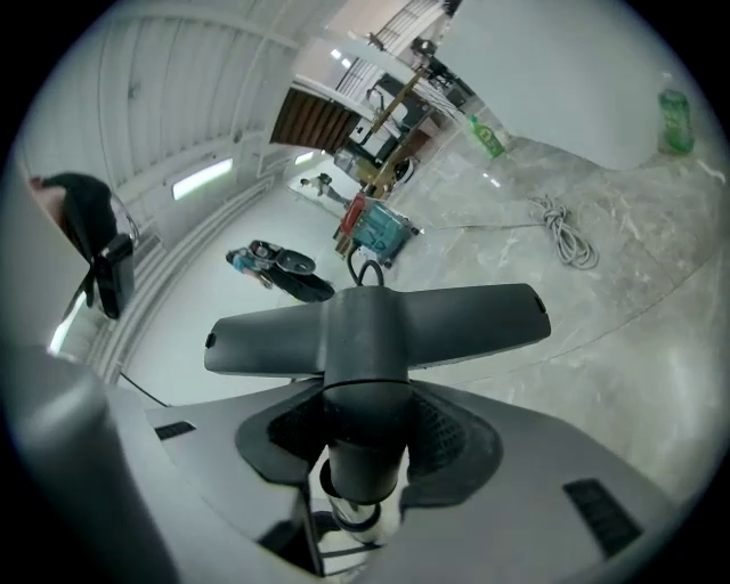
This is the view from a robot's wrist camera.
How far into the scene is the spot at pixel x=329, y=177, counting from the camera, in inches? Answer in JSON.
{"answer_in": 153.2}
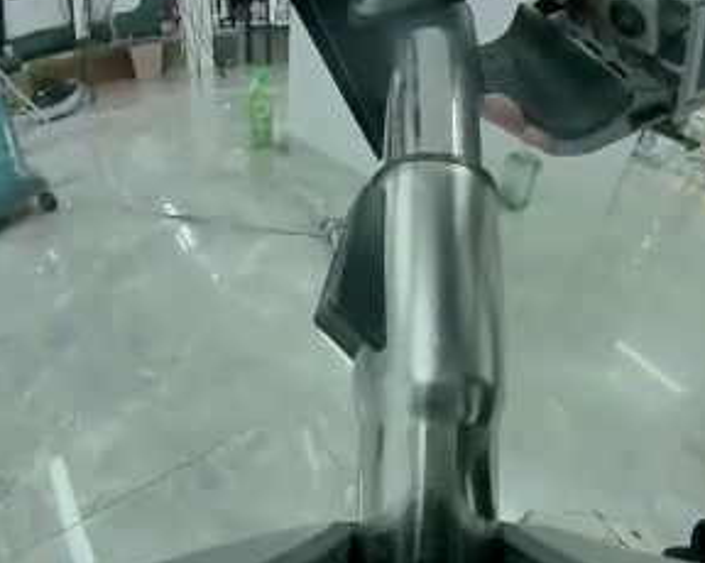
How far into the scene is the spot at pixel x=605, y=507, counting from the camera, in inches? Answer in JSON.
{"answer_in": 12.7}
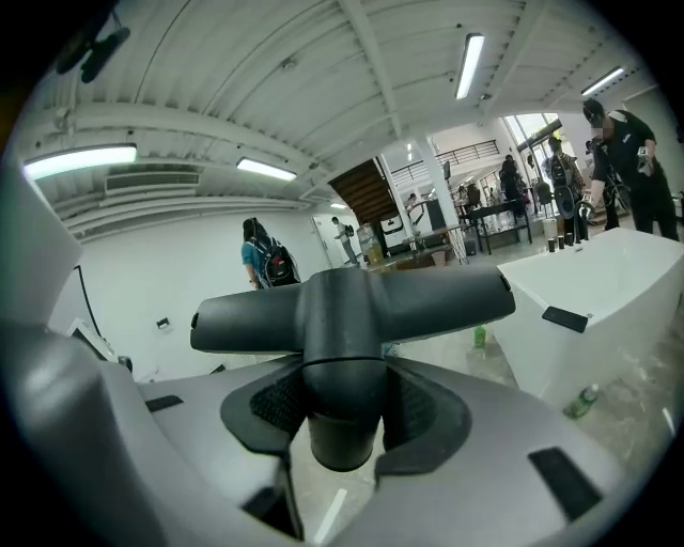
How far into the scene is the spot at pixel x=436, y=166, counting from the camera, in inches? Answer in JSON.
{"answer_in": 100.3}
